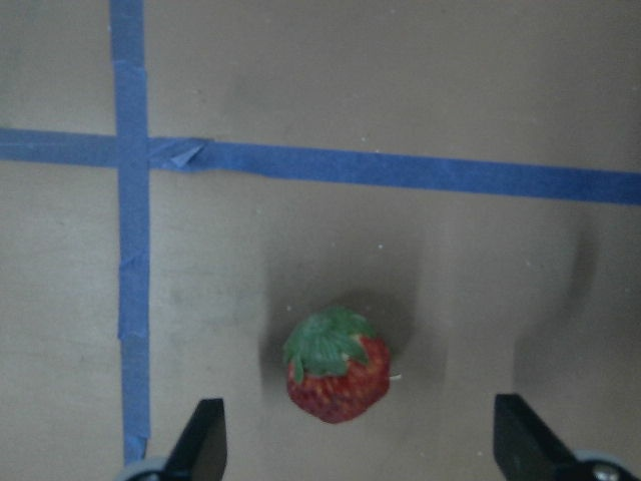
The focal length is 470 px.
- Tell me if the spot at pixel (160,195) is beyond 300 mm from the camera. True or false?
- False.
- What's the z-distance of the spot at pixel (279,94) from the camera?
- The camera is 141 mm from the spot at pixel (279,94).
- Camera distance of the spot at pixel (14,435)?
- The depth is 169 mm.
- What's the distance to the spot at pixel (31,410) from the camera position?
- About 167 mm from the camera.
